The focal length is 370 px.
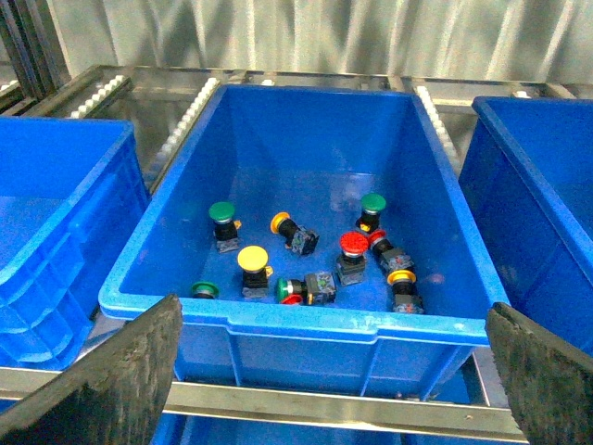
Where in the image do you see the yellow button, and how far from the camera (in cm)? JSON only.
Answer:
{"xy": [252, 260], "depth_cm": 48.2}

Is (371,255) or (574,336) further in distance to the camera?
(371,255)

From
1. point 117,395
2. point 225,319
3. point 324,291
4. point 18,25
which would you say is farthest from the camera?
point 18,25

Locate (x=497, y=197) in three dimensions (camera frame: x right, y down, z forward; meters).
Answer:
(0.293, -0.044, 0.535)

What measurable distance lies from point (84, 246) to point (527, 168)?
549 mm

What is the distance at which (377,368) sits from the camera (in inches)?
14.49

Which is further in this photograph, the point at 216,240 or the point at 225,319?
the point at 216,240

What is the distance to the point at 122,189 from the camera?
0.511m

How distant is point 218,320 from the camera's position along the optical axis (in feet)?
1.002

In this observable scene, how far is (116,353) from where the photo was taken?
2.89 inches

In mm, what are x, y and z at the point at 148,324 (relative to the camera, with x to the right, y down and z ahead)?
(-33, 22, 82)

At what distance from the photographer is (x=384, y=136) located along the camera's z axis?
2.280 ft

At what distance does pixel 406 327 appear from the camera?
0.299 m

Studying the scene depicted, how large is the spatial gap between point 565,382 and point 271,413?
0.358 metres

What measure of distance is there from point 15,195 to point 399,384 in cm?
70.8

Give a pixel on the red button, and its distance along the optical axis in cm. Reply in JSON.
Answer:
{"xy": [353, 245], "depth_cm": 50.5}

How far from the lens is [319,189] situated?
2.321 ft

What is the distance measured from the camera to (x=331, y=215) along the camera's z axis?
649mm

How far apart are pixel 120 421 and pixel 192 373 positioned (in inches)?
14.07
